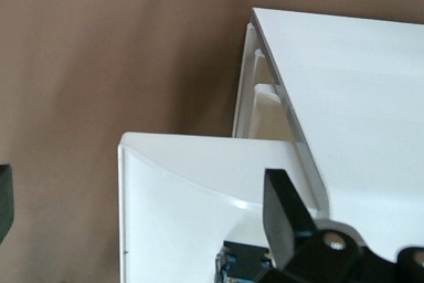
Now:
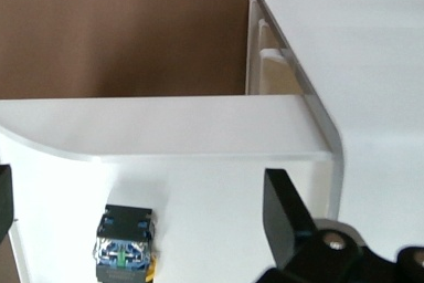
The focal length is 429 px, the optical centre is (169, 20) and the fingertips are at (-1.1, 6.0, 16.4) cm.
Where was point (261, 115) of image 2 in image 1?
[250, 159]
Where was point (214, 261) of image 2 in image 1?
out of view
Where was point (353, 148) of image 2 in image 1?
[340, 207]
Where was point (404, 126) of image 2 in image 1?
[391, 185]
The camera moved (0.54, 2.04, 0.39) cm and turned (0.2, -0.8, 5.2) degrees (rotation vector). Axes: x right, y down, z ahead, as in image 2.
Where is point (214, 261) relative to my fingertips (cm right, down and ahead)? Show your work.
In image 1: out of view, so can't triangulate
Estimated depth ≈ 30.9 cm
Right of the camera ≈ 3.3 cm
Down from the camera ≈ 17.5 cm
From the fingertips = (right, down, depth) - fingertips = (3.3, 17.5, 30.9) - (-1.1, 6.0, 16.4) = (4.4, 11.5, 14.5) cm
Would the fingertips close on that exact spot? no
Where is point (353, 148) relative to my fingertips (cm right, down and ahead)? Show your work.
In image 1: (340, 207)
Lens distortion: small
Without the rotation = (340, 207) rotated by (-0.2, 0.8, -5.2) degrees = (364, 193)
Parallax in y = 193 - 148 = 45 px
Pixels from centre = 193 - 20 = 173 px
Depth = (focal length × move down - pixels from centre × move ahead) / parallax = (429 × 2.04 - 173 × 0.39) / 45 = (875.16 - 67.47) / 45 = 807.69 / 45 = 17.9 cm
Right of the camera = (x - centre x) × depth / focal length = (353 - 169) × 17.9 / 429 = 7.7 cm
Down from the camera = (y - centre y) × depth / focal length = (148 - 20) × 17.9 / 429 = 5.3 cm
From the fingertips = (right, down, depth) - fingertips = (7.7, 5.3, 17.9) - (-1.1, 6.0, 16.4) = (8.8, -0.7, 1.5) cm
Would the fingertips close on that exact spot? no
